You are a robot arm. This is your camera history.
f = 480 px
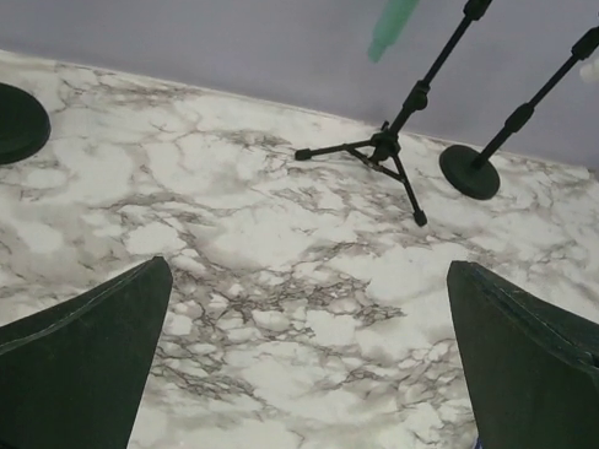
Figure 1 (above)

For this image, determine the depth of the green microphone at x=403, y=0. Measured from the camera, the green microphone at x=403, y=0 is 21.6 inches away.
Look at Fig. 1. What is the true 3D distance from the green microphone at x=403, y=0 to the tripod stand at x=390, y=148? Going straight from the green microphone at x=403, y=0 to the tripod stand at x=390, y=148 covers 7.3 inches.
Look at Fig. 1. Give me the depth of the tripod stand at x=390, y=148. The range from the camera to the tripod stand at x=390, y=148 is 25.1 inches.
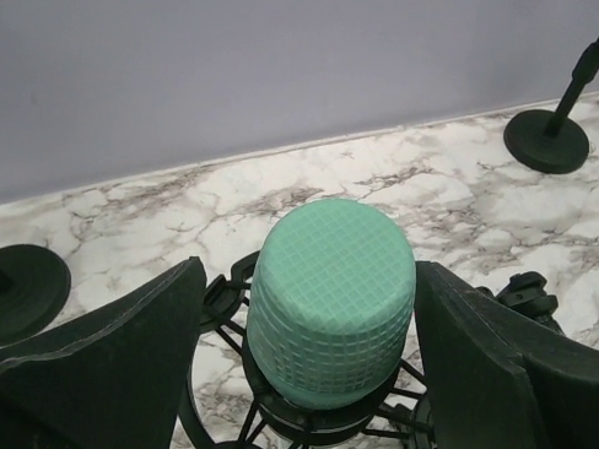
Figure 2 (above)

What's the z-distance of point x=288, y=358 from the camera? The distance from the camera to point x=288, y=358 comes out to 4.5 inches.
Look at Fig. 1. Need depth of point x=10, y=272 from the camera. The camera sees point x=10, y=272 at a depth of 17.3 inches.
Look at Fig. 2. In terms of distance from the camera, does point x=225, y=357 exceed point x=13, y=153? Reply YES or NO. NO
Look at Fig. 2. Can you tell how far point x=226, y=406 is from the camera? The camera is separated from point x=226, y=406 by 17.3 inches.
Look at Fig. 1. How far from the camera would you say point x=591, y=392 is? The range from the camera to point x=591, y=392 is 2.7 inches.
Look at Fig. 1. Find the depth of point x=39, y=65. The photo places point x=39, y=65 at a depth of 23.4 inches.
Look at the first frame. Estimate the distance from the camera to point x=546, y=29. The z-distance from the camera to point x=546, y=29 is 26.2 inches.
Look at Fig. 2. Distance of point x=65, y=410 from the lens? The z-distance from the camera to point x=65, y=410 is 2.9 inches.
